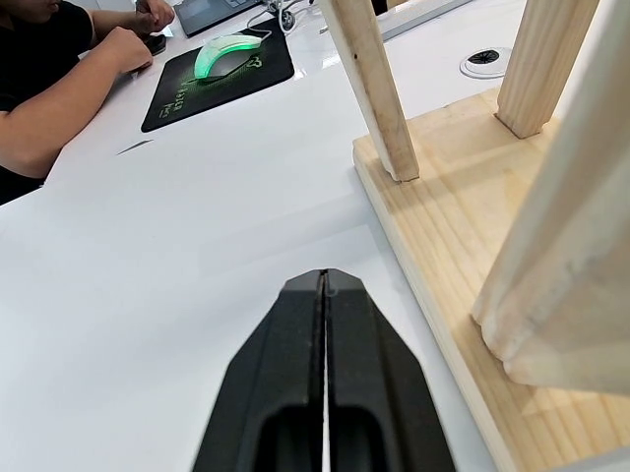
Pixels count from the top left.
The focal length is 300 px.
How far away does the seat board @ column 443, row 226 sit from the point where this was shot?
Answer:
17.5 cm
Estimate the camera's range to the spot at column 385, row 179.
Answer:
20.8 cm
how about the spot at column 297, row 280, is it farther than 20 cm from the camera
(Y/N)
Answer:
N
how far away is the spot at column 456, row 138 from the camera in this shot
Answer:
21.3 cm
